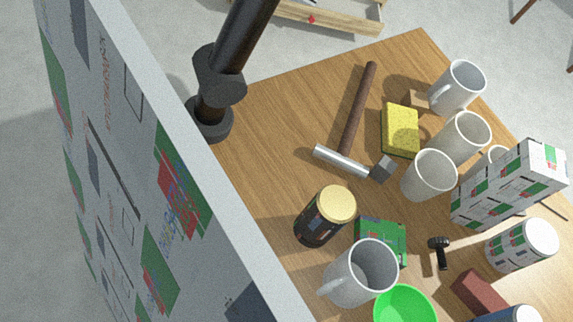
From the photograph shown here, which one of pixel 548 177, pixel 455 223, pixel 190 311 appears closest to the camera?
pixel 190 311

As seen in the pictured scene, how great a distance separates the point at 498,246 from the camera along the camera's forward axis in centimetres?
85.5

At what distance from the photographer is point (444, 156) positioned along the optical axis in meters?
0.876

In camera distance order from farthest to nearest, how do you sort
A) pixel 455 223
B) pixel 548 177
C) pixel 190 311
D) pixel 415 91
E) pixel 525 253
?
pixel 415 91
pixel 455 223
pixel 525 253
pixel 548 177
pixel 190 311

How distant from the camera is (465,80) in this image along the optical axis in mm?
1042

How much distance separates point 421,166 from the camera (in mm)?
909

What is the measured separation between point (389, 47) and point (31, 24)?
48.07 inches

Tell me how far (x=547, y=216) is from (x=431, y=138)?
294mm

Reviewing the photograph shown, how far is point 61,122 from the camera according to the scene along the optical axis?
0.674 meters

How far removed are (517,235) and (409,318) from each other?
0.241 metres

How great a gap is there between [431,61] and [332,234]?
596 millimetres

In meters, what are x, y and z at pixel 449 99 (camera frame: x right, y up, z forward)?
(0.348, 0.131, 0.996)

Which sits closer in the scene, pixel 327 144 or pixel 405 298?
pixel 405 298

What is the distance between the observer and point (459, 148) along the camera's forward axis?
0.887 metres

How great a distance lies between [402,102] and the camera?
3.324 ft

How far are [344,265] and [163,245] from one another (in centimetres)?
34.0

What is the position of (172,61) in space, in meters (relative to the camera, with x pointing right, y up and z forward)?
(-0.411, 0.360, 1.684)

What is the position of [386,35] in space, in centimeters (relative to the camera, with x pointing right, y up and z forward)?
(45.2, 56.7, 211.2)

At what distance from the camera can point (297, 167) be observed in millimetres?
859

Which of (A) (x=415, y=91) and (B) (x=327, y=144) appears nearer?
(B) (x=327, y=144)

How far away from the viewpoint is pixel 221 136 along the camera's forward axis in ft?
2.670

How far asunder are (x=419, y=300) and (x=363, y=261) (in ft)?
0.367

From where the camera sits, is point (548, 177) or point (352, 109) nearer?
point (548, 177)
